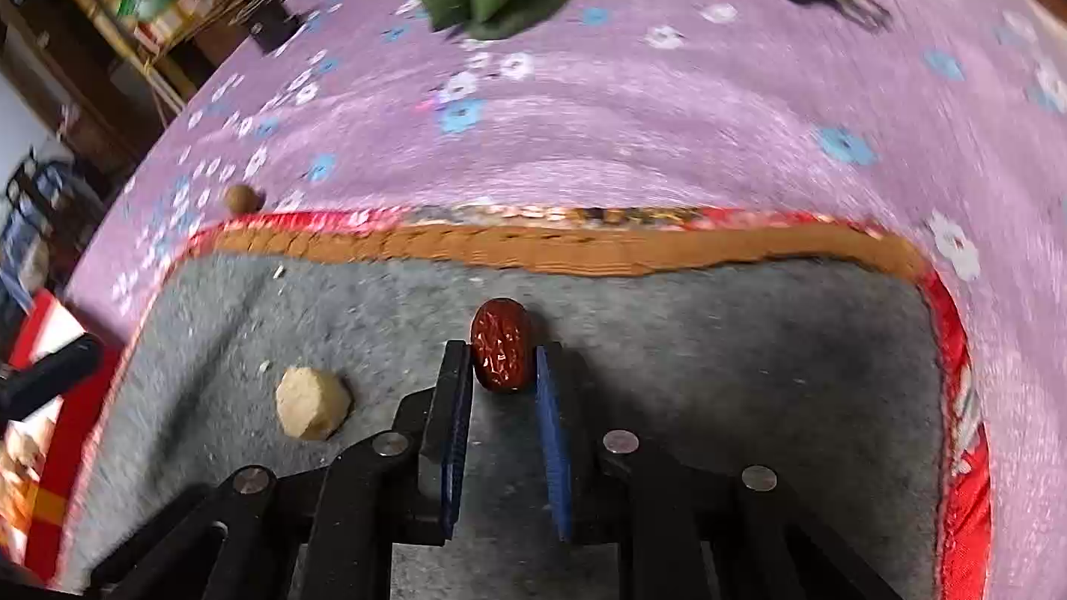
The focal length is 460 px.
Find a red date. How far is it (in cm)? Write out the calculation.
Pixel: (503, 344)
Endpoints: (503, 297), (503, 392)
Span in pixels = 392 − 297 = 95 px
True span ≈ 2.6 cm
Depth = focal length × true span ÷ span in pixels = 460 × 2.6 ÷ 95 = 12.6 cm
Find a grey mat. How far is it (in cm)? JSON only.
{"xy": [713, 381], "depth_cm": 10.6}
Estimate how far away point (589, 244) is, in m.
0.142
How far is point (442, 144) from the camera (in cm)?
21.4
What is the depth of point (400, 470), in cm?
7.2
